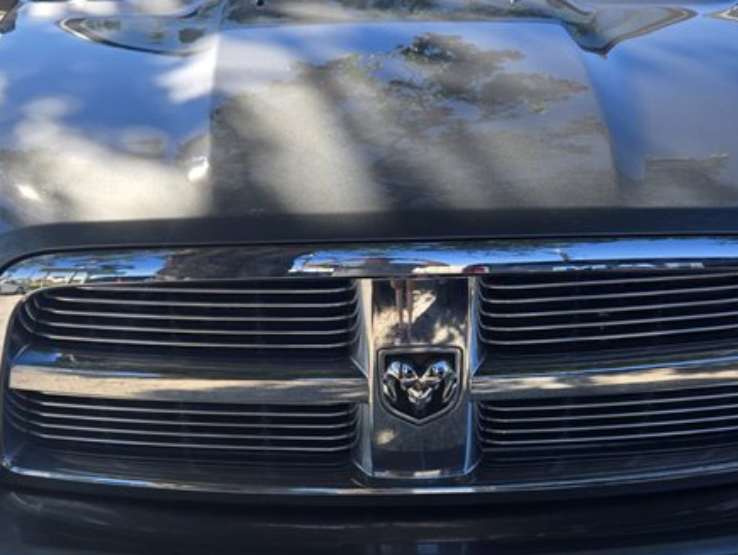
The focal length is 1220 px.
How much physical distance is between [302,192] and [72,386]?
1.61ft

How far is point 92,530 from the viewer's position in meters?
1.95

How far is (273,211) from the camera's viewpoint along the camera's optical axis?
6.35 ft

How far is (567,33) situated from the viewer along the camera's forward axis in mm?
2612

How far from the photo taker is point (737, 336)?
2052 mm

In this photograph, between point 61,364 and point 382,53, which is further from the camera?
point 382,53

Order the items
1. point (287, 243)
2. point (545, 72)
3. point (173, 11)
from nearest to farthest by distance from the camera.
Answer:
point (287, 243), point (545, 72), point (173, 11)

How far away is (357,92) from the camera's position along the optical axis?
7.48ft

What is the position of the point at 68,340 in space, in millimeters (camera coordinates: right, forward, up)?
(-496, 2000, -104)

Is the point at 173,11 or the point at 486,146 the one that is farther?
the point at 173,11

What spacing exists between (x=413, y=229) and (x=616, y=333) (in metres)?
0.40

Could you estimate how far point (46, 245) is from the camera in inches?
76.1

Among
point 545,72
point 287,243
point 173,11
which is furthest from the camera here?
point 173,11

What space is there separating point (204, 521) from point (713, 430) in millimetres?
880

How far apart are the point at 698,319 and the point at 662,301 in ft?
0.25

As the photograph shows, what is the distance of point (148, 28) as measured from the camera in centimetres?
278

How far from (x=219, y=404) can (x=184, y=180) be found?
0.37 meters

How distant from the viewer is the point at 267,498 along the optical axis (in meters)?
2.01

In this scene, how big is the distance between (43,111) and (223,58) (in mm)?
384

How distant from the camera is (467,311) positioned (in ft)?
6.35

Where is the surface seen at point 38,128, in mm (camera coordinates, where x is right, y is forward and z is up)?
(-606, 2233, 273)

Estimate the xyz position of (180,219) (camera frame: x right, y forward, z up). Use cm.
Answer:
(-30, 194, 9)
